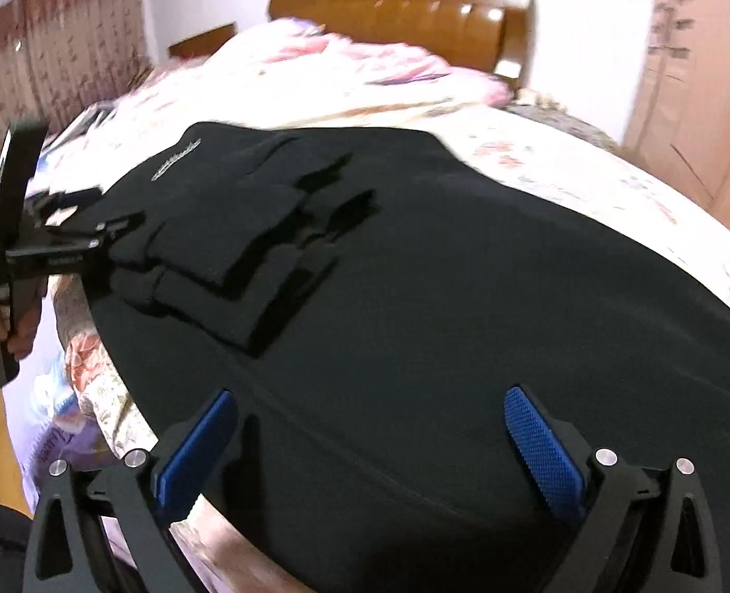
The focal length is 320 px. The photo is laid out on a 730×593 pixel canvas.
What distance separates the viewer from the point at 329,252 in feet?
0.59

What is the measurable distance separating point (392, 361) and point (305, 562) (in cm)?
9.1

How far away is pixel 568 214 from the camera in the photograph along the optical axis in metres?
0.18

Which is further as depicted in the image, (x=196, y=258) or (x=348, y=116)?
(x=348, y=116)

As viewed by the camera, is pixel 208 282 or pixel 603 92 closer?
pixel 208 282

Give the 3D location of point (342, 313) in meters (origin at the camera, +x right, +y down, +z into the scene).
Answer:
(-0.011, 0.008, 0.155)

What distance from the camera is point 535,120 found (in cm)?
108.7

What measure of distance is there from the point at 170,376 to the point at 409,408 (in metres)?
0.12

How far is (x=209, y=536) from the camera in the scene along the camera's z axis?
0.10 metres

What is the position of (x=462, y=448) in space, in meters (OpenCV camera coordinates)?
(0.036, 0.057, 0.107)

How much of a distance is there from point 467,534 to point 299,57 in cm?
156.5

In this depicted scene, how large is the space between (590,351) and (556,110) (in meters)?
1.71

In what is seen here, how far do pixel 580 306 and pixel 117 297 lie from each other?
0.29 metres

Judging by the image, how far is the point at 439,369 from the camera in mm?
132

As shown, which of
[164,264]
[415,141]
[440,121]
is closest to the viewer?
[164,264]

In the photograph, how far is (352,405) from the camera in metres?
0.12

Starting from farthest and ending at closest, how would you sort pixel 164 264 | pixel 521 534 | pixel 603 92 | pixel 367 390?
1. pixel 603 92
2. pixel 164 264
3. pixel 367 390
4. pixel 521 534

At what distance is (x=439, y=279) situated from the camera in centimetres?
16.1

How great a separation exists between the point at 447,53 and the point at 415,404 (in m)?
1.76

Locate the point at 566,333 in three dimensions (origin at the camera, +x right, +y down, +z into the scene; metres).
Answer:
(0.097, 0.018, 0.133)

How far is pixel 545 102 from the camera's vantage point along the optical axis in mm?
1244

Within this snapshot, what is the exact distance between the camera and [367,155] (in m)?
0.24

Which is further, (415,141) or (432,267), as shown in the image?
(415,141)
